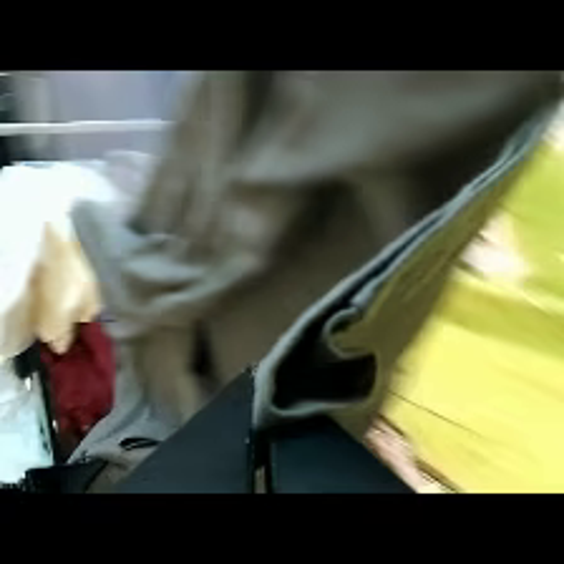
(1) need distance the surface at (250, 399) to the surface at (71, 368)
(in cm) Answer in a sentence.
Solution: The surface at (250, 399) and the surface at (71, 368) sit about 80.9 cm from each other.
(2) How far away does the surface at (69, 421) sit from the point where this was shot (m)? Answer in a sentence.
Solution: The range from the camera to the surface at (69, 421) is 0.883 m.
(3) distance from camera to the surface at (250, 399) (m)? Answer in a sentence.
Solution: From the viewpoint of this photo, the surface at (250, 399) is 0.139 m away.
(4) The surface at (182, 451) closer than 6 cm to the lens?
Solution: no
